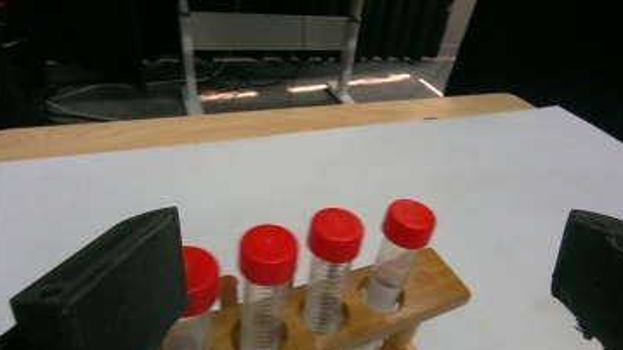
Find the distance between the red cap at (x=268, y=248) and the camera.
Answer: ~12.7 centimeters.
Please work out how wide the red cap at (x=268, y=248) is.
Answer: ~1.8 centimeters.
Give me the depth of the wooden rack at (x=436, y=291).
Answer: ~18.6 centimeters.
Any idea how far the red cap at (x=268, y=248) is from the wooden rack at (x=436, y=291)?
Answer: ~9.7 centimeters.
